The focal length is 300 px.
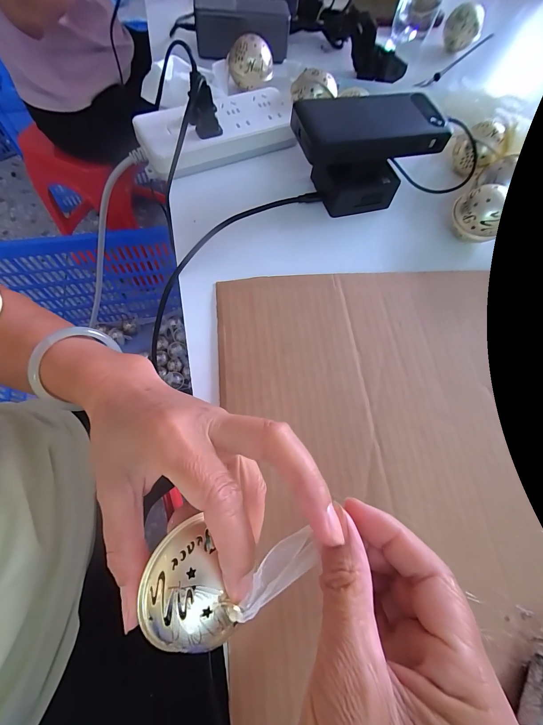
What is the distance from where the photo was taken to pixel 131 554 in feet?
0.462

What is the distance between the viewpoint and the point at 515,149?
1.072 feet

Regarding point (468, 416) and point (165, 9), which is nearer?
point (468, 416)

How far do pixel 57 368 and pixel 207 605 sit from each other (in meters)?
0.175

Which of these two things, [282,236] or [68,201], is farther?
[68,201]

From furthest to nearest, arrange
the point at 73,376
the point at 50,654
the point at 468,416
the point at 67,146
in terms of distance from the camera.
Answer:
the point at 67,146 > the point at 50,654 > the point at 468,416 > the point at 73,376

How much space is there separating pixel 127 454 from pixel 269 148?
1.233ft

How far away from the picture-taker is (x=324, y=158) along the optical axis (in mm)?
291

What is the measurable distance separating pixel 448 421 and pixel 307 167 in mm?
324

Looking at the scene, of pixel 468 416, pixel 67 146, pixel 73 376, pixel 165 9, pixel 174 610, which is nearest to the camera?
pixel 174 610

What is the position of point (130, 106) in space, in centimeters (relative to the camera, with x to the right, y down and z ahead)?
(-33.2, -60.2, 70.1)

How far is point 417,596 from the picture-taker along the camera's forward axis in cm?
12.2

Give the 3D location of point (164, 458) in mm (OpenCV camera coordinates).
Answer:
(-50, 44, 137)

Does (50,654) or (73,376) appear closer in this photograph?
(73,376)

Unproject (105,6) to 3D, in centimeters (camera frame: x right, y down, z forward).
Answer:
(-32.9, -70.7, 59.0)

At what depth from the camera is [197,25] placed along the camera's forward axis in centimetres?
40.9

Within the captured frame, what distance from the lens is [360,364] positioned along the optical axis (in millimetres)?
258

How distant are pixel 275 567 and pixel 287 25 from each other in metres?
0.626

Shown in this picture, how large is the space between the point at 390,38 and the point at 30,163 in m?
0.938

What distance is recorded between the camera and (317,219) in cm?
33.9

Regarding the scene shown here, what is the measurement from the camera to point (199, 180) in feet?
1.125

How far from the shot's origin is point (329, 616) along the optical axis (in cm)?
11.8

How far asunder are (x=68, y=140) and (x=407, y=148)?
88.9 centimetres
